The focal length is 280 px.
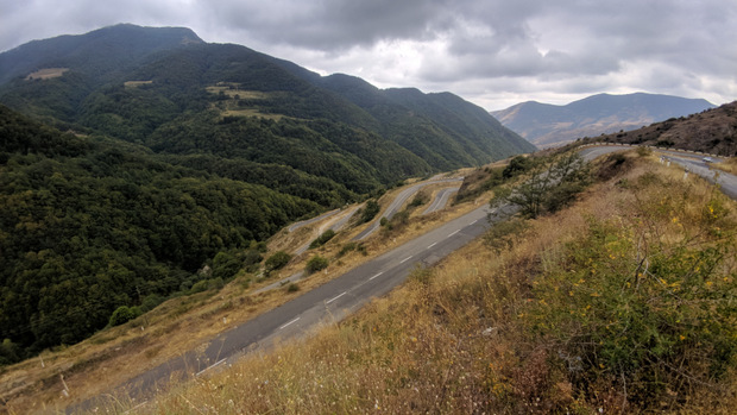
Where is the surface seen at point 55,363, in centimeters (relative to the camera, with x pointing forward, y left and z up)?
(1266, 1392, -692)

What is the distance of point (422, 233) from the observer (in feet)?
71.5

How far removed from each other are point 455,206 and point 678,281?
2775cm

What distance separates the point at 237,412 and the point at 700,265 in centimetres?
474

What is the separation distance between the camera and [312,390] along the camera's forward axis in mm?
3215

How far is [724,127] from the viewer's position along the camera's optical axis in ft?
123

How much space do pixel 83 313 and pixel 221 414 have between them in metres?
54.1

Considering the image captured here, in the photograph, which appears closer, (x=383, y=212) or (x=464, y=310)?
(x=464, y=310)

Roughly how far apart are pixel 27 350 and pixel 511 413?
2253 inches

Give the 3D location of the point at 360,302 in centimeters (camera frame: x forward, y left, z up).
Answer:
(1291, 35, -431)

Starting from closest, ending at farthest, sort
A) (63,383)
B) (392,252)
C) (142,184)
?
(63,383), (392,252), (142,184)

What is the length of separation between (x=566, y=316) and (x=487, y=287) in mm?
3322

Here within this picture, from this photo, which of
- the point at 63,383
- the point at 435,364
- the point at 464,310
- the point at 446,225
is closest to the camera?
the point at 435,364

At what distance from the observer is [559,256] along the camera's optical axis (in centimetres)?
550

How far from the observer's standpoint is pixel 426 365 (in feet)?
10.9

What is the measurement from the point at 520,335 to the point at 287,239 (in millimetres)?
56420

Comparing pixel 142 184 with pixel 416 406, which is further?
pixel 142 184

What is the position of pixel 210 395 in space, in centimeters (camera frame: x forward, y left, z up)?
(344, 190, -227)

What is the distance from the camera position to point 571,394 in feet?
8.31

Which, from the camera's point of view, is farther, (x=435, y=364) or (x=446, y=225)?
(x=446, y=225)

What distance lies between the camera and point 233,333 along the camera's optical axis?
12555mm

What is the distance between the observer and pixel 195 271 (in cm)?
6222

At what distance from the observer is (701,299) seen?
8.07 feet
